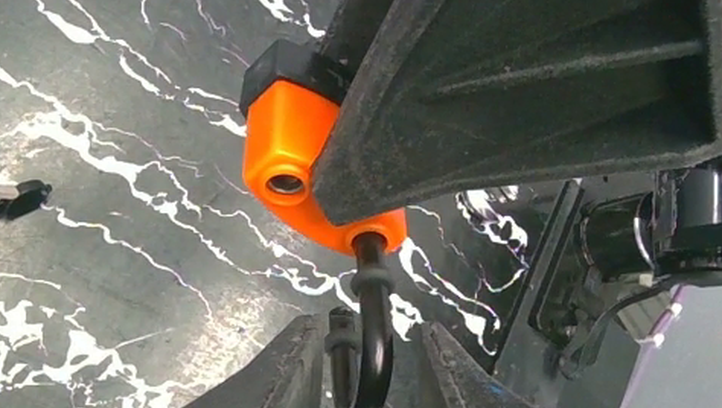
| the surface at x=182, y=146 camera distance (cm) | 38.5 |
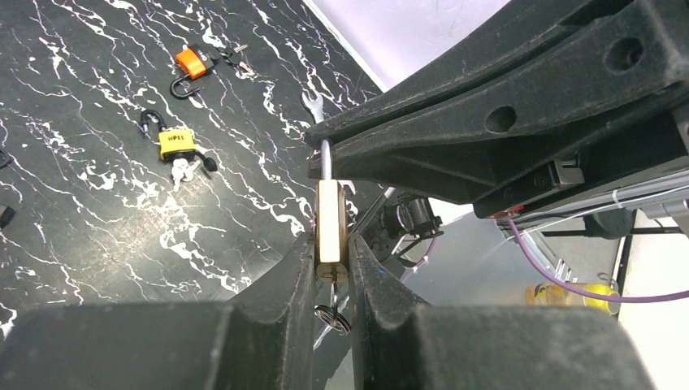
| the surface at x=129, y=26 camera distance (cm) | 54.6 |
